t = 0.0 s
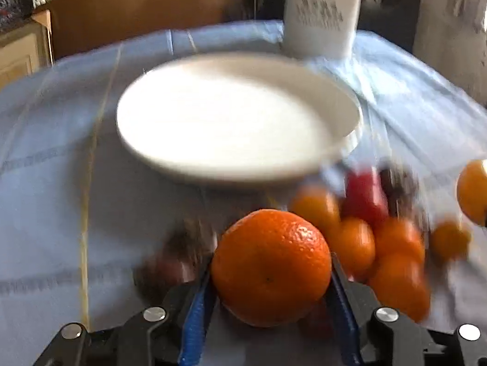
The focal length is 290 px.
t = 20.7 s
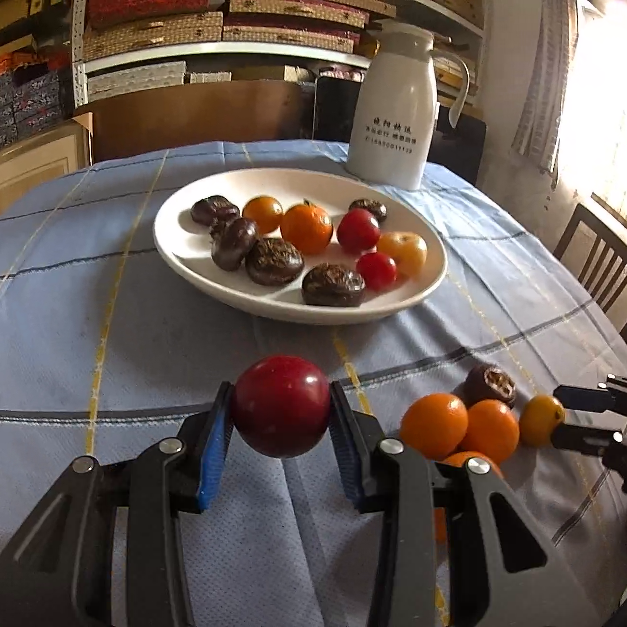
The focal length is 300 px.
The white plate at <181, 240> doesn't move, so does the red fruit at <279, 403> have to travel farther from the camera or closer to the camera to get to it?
farther
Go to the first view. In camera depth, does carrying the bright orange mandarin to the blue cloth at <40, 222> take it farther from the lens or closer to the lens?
farther
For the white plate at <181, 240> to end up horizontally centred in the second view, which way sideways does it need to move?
right
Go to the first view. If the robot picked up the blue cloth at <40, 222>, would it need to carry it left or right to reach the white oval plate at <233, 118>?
right
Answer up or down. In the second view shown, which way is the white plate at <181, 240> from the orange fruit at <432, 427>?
up
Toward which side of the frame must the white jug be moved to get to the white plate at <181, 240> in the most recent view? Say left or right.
left
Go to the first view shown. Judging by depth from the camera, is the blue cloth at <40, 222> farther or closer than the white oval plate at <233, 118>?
closer
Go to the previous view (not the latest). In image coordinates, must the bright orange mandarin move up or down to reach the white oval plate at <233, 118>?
up
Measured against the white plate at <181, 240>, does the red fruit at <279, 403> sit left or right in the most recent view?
right
